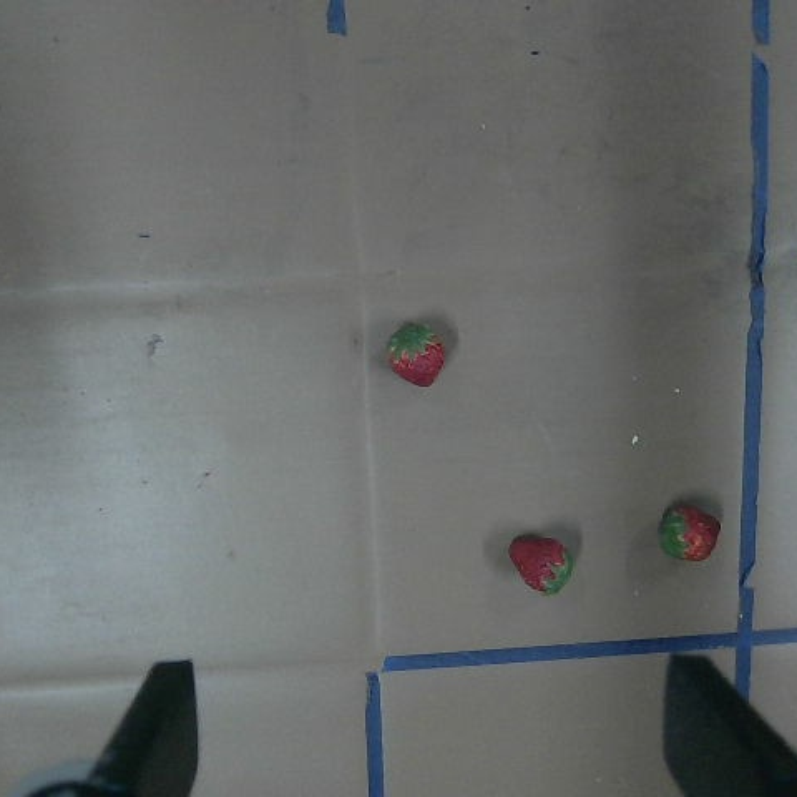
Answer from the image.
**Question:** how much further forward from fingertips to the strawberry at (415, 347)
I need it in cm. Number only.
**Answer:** 27.6

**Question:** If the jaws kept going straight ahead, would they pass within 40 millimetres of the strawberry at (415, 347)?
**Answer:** No

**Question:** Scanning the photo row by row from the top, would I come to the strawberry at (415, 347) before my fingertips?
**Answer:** Yes

